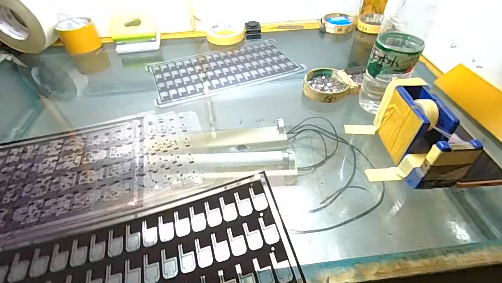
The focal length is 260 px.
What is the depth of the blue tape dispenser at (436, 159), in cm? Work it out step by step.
Edges: (368, 180), (491, 181)
Real span ~ 15.9 cm
Span in the image = sqrt((491 - 368)**2 + (181 - 180)**2) = 123 px
Depth = focal length * real span / span in the image = 260 * 15.9 / 123 = 33.6 cm
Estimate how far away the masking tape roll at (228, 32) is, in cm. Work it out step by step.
Edges: (206, 34), (245, 34)
Real span ~ 10.3 cm
Span in the image = 245 - 206 = 39 px
Depth = focal length * real span / span in the image = 260 * 10.3 / 39 = 68.7 cm
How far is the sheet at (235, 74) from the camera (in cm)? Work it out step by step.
Edges: (154, 100), (305, 68)
Real span ~ 33.1 cm
Span in the image = sqrt((305 - 154)**2 + (100 - 68)**2) = 154 px
Depth = focal length * real span / span in the image = 260 * 33.1 / 154 = 55.9 cm
